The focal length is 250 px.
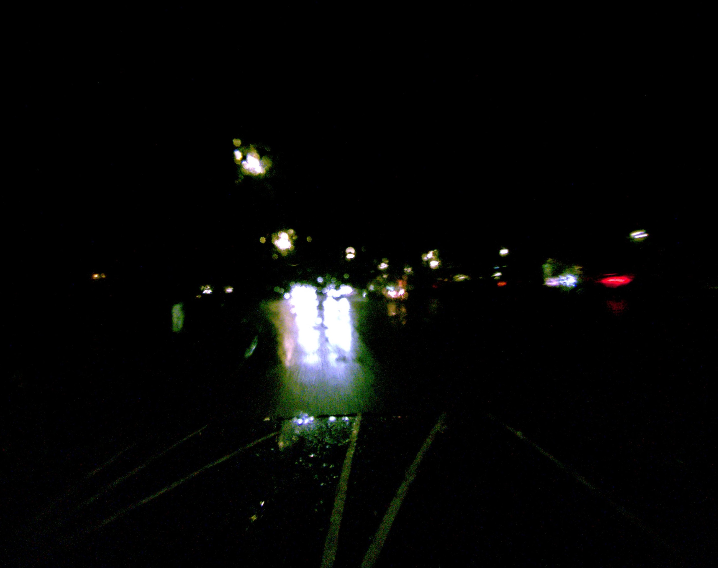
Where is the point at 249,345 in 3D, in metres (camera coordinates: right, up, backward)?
(-3.20, -1.69, -7.25)

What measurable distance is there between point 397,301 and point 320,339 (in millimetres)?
13283

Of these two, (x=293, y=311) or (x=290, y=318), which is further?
(x=293, y=311)

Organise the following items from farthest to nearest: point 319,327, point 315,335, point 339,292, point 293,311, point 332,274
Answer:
point 332,274
point 339,292
point 293,311
point 319,327
point 315,335

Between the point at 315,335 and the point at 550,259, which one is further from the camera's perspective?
the point at 315,335

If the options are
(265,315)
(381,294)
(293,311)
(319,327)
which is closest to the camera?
(319,327)

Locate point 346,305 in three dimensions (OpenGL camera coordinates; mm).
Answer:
(-1061, -1451, -19684)

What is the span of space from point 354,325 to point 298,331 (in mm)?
2224

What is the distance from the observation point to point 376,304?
60.5 feet

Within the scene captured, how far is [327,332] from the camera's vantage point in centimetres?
937

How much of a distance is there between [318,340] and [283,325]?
4127 millimetres

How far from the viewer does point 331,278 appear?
222 ft

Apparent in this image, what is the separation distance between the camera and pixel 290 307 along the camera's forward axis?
2093cm

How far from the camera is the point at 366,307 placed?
17.4m

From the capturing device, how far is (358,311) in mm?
14724

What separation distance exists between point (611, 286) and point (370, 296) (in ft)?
53.0

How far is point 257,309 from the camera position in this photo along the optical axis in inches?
801

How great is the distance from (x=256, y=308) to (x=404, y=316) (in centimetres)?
1515

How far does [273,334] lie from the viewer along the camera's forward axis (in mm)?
9509

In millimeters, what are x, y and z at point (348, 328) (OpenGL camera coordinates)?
(-479, -1585, -9697)

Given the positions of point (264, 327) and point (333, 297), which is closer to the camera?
point (264, 327)

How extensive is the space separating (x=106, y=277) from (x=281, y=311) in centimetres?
6345

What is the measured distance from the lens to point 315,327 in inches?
415
